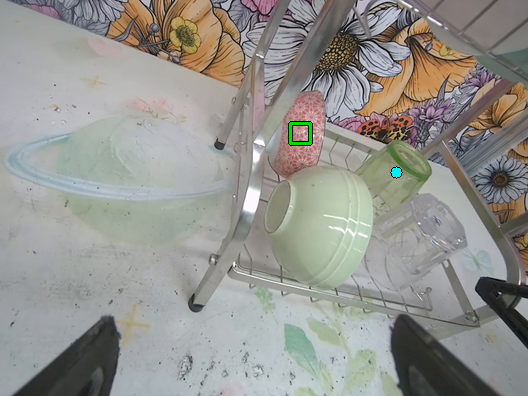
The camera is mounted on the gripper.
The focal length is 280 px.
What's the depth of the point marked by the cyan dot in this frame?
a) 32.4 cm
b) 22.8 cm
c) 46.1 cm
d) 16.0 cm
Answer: a)
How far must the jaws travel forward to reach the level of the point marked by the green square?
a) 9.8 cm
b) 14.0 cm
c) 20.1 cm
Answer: c)
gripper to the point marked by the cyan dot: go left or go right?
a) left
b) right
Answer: b)
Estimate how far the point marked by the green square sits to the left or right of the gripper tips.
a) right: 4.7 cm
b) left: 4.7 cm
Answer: a)
